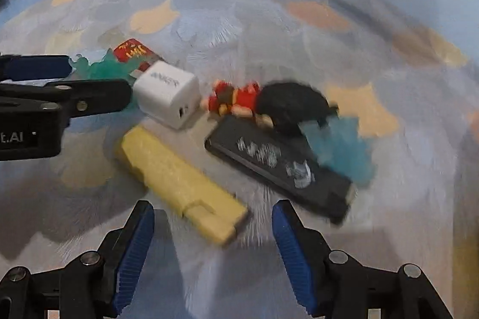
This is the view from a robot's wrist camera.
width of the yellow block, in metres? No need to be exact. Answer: Approximately 0.02 m.
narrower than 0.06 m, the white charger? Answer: Yes.
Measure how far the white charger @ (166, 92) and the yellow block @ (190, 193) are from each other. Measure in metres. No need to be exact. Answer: Approximately 0.05 m.
